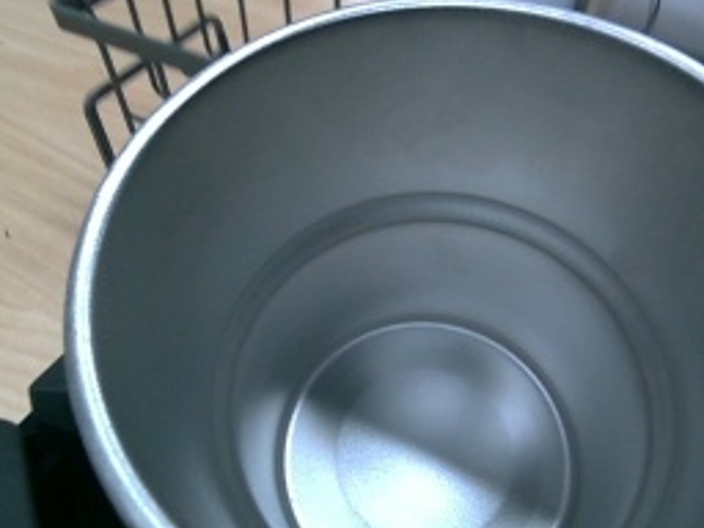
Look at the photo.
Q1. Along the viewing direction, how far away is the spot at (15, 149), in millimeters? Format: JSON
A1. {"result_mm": 331}

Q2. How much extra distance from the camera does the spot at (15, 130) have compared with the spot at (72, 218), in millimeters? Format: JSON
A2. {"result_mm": 45}

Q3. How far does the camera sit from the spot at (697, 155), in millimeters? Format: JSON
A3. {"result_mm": 65}

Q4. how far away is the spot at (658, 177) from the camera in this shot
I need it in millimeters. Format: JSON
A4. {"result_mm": 70}

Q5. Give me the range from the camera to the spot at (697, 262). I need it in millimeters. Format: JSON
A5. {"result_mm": 68}

